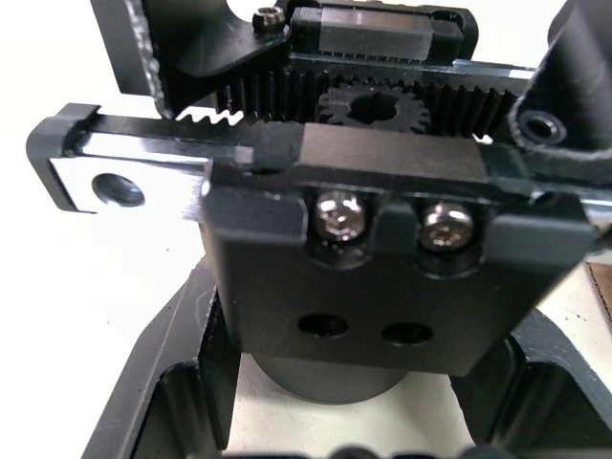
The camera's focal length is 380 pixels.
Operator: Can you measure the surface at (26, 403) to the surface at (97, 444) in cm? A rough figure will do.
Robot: 4
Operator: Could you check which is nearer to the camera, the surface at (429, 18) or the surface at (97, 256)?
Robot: surface at (429, 18)
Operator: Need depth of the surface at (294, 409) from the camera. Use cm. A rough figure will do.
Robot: 9
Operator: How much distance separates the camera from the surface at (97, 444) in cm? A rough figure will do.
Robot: 5
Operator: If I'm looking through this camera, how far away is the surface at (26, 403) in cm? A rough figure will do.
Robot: 8
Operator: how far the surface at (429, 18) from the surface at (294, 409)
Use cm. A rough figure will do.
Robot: 8
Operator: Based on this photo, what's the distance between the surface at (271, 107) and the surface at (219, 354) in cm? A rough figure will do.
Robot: 5
